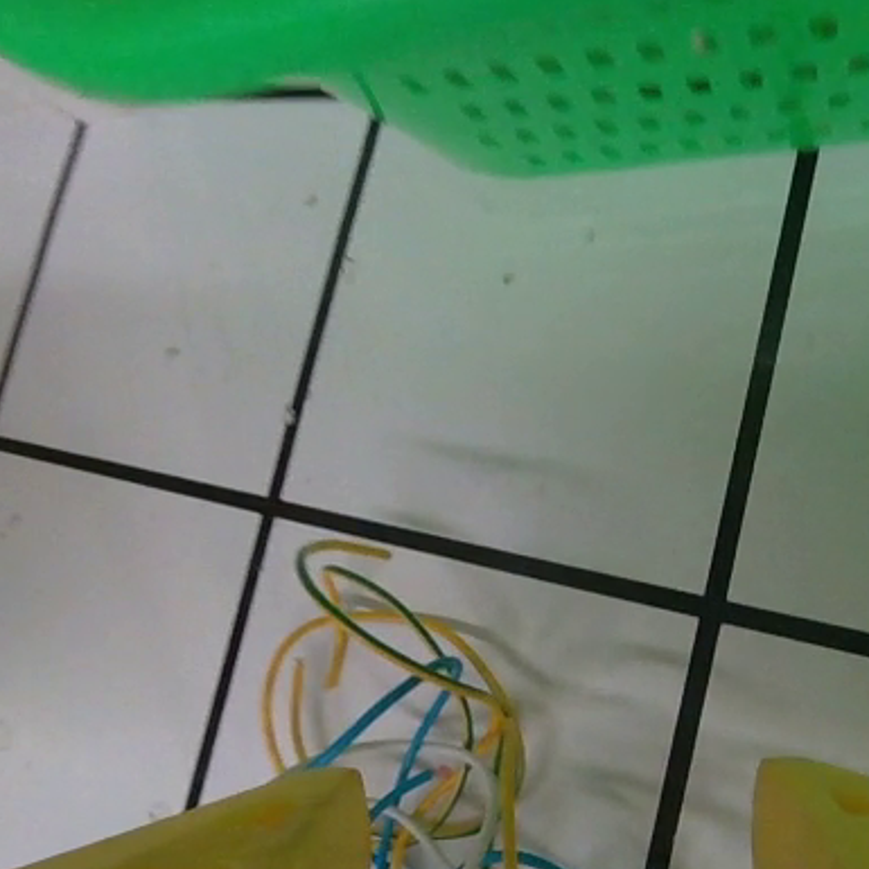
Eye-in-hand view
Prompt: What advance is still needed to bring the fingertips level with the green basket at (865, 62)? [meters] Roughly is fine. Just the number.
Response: 0.07

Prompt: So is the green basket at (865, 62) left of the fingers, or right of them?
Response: right

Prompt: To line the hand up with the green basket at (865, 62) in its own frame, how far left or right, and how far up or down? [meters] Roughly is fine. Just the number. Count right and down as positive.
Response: 0.05, -0.07

